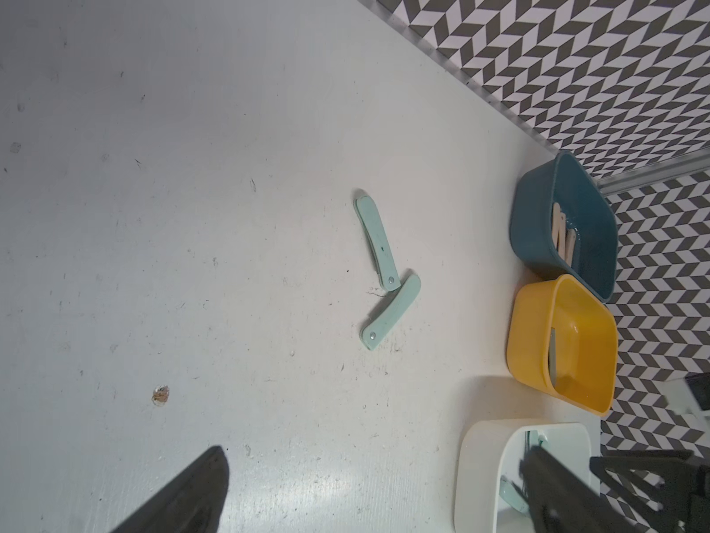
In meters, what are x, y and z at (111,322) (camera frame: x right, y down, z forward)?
(-0.164, 0.036, 0.203)

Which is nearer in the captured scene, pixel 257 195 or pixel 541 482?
pixel 541 482

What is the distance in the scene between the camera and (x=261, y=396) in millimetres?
249

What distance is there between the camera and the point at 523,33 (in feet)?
1.27

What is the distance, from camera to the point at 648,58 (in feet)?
1.32

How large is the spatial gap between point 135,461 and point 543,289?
49.5 centimetres

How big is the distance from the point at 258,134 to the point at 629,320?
0.85 m

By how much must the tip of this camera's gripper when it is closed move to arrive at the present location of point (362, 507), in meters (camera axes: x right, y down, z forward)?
(0.004, 0.173, 0.198)

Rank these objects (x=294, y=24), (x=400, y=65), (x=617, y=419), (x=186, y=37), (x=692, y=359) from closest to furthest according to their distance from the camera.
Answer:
(x=186, y=37) < (x=294, y=24) < (x=400, y=65) < (x=692, y=359) < (x=617, y=419)

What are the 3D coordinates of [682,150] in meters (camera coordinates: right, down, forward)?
(0.635, -0.213, 0.575)

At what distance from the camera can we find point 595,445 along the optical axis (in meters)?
0.58

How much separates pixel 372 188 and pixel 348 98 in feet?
0.30

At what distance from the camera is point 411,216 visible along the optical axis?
367mm

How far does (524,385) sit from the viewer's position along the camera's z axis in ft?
1.42

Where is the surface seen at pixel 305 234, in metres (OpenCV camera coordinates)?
(-0.045, -0.027, 0.288)

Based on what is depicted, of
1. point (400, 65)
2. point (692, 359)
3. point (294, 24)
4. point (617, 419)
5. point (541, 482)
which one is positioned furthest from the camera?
point (617, 419)

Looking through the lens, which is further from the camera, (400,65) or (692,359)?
(692,359)

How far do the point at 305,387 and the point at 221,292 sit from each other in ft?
0.36

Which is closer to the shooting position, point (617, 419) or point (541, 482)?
point (541, 482)

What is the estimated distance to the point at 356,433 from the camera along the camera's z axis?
0.30 meters

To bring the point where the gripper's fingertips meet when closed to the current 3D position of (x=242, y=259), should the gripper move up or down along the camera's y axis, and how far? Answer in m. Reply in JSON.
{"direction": "up", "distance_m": 0.061}

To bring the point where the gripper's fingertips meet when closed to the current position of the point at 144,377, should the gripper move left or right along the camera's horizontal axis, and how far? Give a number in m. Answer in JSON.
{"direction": "left", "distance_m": 0.151}

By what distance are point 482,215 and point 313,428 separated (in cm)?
35.8

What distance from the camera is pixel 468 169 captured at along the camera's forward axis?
0.44m

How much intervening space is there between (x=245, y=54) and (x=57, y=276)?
21.7 centimetres

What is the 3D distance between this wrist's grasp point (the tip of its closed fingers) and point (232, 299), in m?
0.19

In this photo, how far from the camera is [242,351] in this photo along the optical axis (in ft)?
0.81
